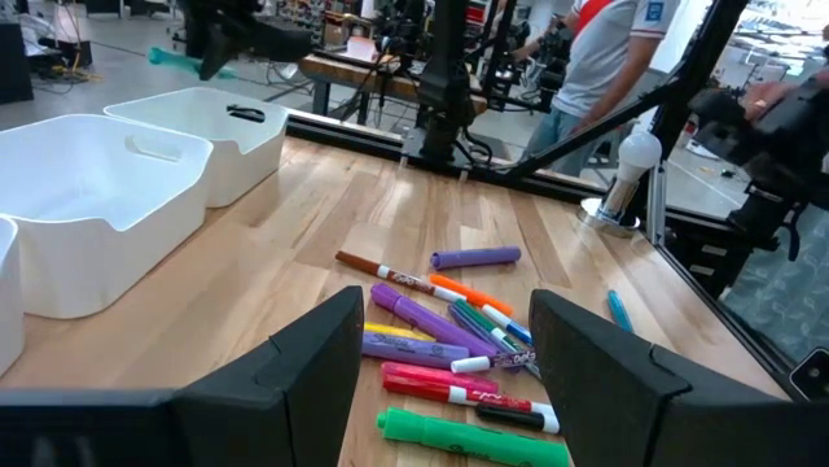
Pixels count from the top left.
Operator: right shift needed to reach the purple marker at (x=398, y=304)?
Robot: No.
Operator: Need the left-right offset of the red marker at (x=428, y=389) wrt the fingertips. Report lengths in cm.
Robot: 0.3 to the left
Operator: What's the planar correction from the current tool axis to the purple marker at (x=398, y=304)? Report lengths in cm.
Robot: 2.7 to the left, then 12.3 down
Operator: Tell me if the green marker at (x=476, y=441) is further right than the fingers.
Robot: Yes.
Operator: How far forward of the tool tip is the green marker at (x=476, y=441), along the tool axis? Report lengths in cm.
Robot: 10.1
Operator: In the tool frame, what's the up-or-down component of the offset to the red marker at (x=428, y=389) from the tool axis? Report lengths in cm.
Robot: 14.2 down
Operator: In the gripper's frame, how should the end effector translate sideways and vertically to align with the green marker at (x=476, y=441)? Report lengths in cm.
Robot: 2.5 to the right, then 14.9 down
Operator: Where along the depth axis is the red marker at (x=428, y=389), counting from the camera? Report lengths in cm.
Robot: 28.9
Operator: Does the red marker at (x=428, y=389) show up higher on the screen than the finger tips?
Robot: No.
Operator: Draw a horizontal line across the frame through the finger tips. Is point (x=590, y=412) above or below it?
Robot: Below.
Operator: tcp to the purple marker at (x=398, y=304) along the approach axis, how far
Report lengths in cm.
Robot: 22.6
